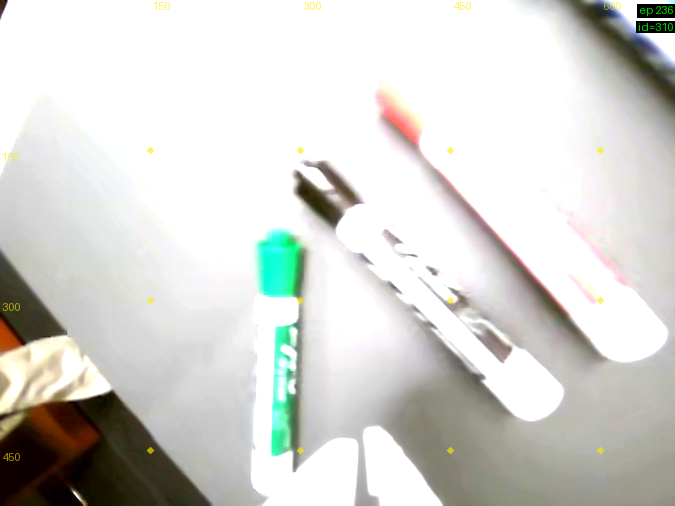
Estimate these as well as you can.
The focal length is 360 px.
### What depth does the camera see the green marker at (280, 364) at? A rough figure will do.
171 millimeters or so.

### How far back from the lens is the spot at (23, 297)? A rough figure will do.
It's roughly 1341 millimeters from the lens.

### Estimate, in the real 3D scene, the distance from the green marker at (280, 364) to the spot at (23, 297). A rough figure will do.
Somewhere around 1624 millimeters.

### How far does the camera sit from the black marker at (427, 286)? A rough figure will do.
143 millimeters or so.

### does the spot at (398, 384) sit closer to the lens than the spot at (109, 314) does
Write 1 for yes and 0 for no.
1

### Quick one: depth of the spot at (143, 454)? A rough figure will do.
About 1215 millimeters.

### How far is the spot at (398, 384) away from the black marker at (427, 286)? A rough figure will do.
Close to 57 millimeters.

